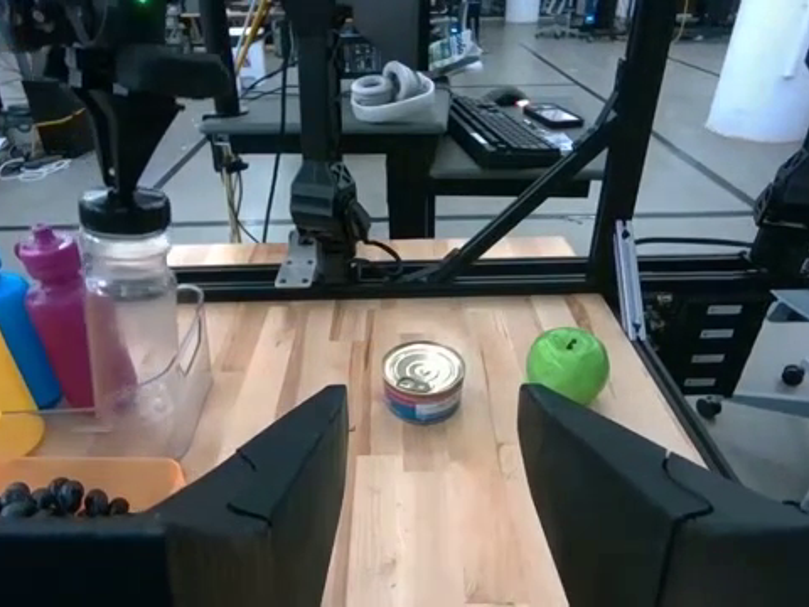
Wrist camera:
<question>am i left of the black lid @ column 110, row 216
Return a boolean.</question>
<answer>False</answer>
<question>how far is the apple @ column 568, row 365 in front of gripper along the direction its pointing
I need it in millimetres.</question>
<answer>Close to 377 millimetres.</answer>
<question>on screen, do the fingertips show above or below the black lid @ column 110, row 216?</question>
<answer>The fingertips appear below the black lid @ column 110, row 216 in the photo.</answer>
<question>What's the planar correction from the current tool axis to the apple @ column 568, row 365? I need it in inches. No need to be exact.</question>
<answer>The gripper should go 6 inches to the right and 7 inches down.</answer>
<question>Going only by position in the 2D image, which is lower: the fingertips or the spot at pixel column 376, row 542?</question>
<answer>In the 2D image, the spot at pixel column 376, row 542 appears lower than the fingertips.</answer>
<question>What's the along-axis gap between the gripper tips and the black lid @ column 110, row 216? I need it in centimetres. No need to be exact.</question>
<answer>Around 32 centimetres to go.</answer>
